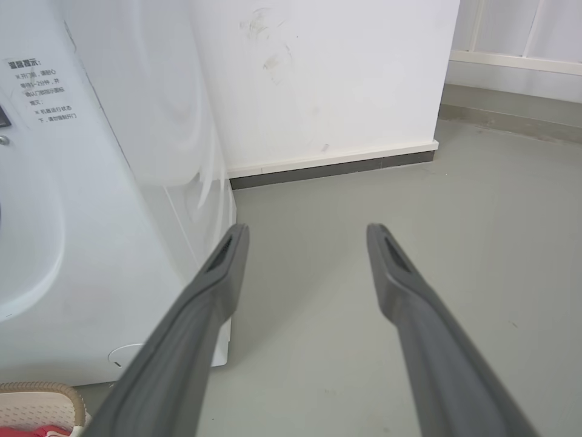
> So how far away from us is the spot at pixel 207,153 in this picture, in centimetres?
The spot at pixel 207,153 sits about 62.6 centimetres away.
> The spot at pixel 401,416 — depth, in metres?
I'd say 0.458 metres.
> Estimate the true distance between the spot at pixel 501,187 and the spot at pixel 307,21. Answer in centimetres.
Approximately 71.8 centimetres.
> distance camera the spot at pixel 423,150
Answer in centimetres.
The spot at pixel 423,150 sits about 96.6 centimetres away.
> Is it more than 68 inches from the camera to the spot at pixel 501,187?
No
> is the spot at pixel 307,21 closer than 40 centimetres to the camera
No
